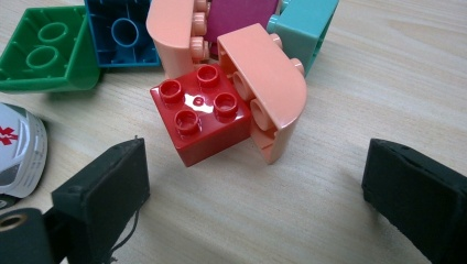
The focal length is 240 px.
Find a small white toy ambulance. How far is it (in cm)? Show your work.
Location: (23, 134)
Opposite edges: (23, 109), (23, 197)
Size in pixels = 197 - 109 = 88 px
Physical size ≈ 3.7 cm
Distance from the camera = focal length × physical size / size in pixels = 240 × 3.7 / 88 = 10.1 cm
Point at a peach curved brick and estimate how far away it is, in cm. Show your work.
Location: (264, 74)
Opposite edges: (245, 99), (302, 75)
Size in pixels = √((302 - 245)² + (99 - 75)²) = 62 px
Physical size ≈ 2.3 cm
Distance from the camera = focal length × physical size / size in pixels = 240 × 2.3 / 62 = 8.9 cm
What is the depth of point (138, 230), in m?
0.091
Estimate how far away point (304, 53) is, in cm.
10.3
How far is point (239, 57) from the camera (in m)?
0.090
